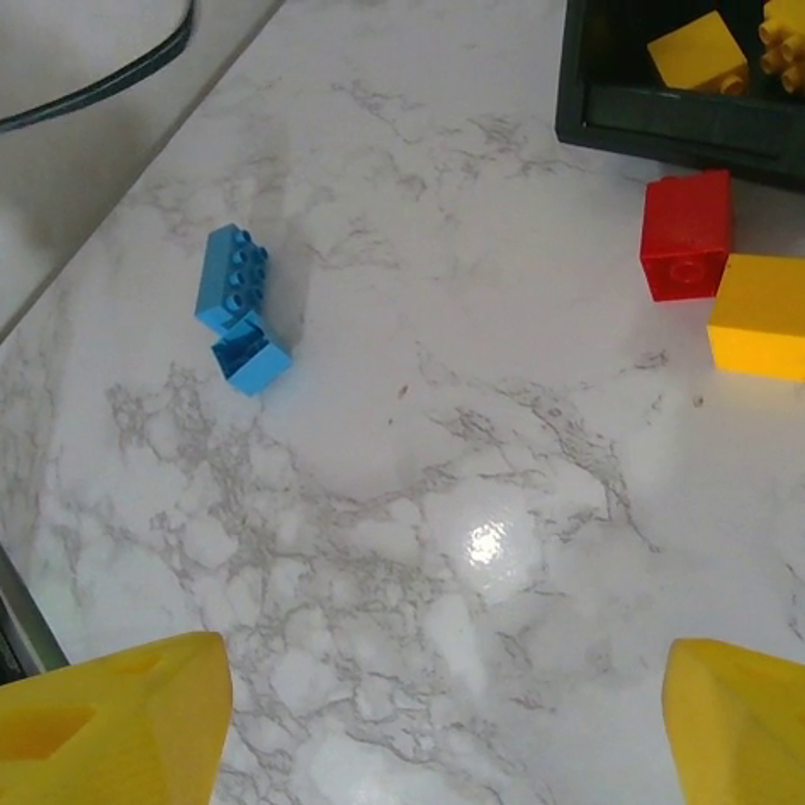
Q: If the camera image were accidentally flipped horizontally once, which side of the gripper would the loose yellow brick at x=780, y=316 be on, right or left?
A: left
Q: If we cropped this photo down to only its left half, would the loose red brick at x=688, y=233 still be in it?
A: no
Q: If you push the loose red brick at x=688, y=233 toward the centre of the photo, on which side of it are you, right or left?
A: right
